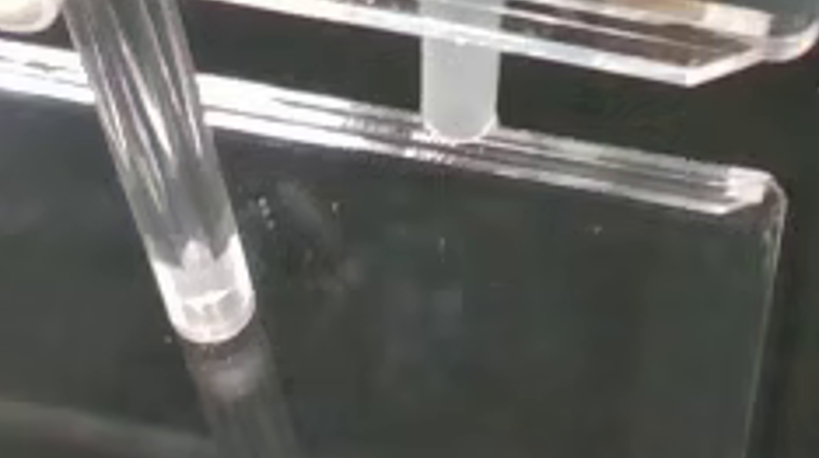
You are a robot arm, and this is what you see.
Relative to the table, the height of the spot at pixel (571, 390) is 0 centimetres.
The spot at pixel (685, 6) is 17 centimetres above the table.
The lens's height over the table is 35 centimetres.
